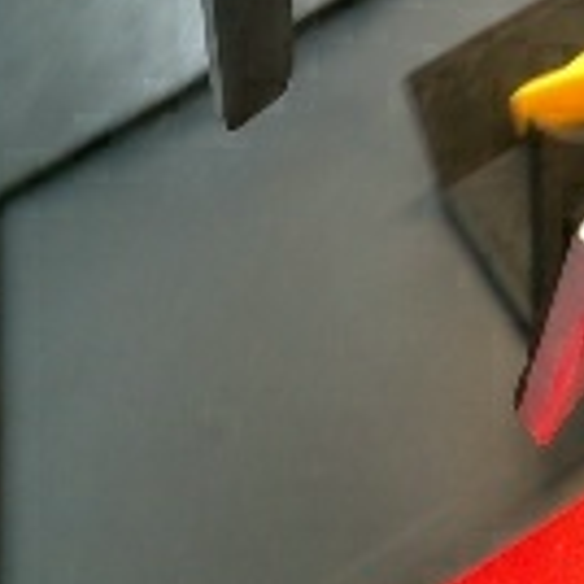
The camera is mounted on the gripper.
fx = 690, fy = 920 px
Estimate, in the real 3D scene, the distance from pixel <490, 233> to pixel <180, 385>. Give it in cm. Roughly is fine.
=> 13 cm
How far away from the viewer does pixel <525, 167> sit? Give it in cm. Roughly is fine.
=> 28 cm
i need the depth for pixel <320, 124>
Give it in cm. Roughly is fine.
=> 35 cm
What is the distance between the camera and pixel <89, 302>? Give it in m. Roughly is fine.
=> 0.33 m
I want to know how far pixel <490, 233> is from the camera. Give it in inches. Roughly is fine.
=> 11 in
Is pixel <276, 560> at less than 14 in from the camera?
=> Yes
